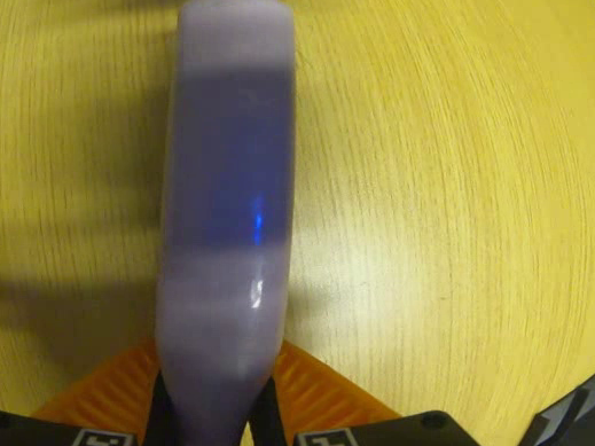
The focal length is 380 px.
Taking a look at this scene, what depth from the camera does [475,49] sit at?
0.553ft

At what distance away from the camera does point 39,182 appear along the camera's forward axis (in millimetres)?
129

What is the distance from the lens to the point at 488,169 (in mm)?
166

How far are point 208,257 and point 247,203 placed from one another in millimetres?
19

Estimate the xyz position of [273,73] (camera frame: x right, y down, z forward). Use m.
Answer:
(-0.005, -0.048, 0.098)

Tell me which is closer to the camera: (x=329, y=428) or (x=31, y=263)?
(x=329, y=428)

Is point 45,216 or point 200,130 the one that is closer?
point 200,130

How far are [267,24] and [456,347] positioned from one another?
17.6 cm

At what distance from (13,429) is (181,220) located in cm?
7.9

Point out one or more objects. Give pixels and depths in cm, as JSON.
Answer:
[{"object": "yellow desktop", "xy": [500, 114], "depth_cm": 17.0}, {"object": "broom", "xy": [225, 203], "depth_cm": 9.5}]

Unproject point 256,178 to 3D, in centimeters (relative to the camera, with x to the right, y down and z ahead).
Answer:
(-1.1, -1.4, 9.8)

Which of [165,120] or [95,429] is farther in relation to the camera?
[165,120]

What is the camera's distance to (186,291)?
0.10 m

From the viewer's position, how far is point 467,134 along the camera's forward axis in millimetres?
164

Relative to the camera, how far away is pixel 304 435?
7.6 centimetres

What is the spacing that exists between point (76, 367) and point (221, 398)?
0.08m

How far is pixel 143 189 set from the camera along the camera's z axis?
0.457 feet

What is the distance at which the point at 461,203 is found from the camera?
0.16 m
